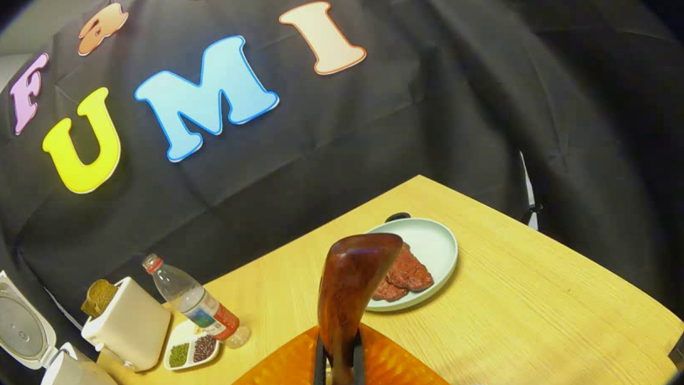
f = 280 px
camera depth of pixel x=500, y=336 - 22cm
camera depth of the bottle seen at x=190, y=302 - 34cm
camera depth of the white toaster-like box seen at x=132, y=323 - 39cm
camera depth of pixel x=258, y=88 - 71cm
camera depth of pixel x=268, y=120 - 74cm
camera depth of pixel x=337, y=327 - 10cm
